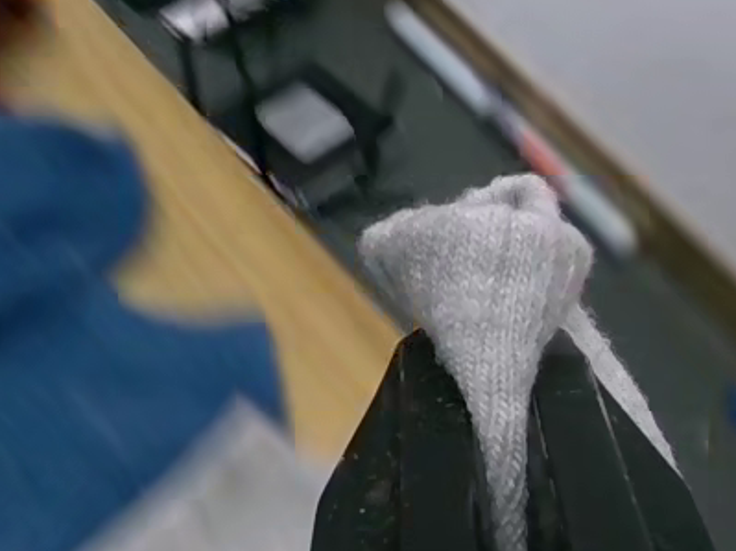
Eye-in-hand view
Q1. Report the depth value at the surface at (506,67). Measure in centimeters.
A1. ~114.0 centimeters

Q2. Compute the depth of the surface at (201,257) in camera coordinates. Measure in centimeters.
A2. ~26.2 centimeters

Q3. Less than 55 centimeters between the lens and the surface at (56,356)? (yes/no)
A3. Yes

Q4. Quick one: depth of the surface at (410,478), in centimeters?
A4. ~6.4 centimeters

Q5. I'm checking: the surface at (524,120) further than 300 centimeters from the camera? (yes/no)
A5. No

